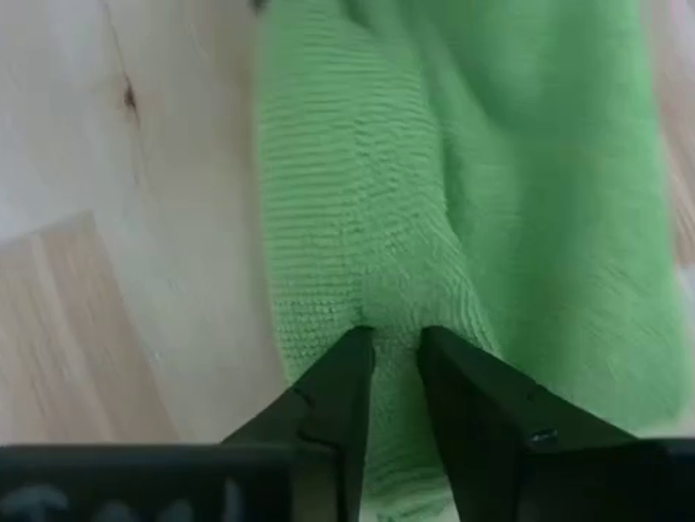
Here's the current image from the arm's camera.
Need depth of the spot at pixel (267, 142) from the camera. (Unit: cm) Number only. 11.0
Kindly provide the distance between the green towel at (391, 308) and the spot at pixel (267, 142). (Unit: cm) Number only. 4.8
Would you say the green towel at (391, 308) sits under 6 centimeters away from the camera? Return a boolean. false
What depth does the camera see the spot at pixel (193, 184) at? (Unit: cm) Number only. 11.9
